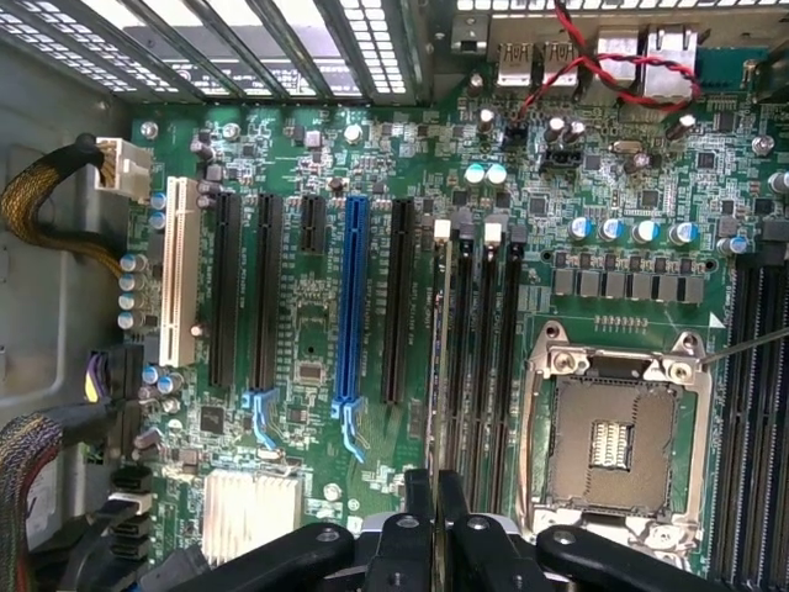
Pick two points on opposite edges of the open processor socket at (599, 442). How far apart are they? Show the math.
Actual size ≈ 7.7 cm
Edges: (523, 438), (707, 449)
Size in pixels = √((707 - 523)² + (449 - 438)²) = 184 px
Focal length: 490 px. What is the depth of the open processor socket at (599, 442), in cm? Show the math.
Distance = focal length · actual size / size in pixels = 490 · 7.7 / 184 = 20.5 cm
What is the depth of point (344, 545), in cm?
9.9
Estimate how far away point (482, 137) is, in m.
0.213
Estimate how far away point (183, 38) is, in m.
0.170
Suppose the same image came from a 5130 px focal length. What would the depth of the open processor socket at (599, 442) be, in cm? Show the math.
Distance = focal length · actual size / size in pixels = 5130 · 7.7 / 184 = 214.7 cm
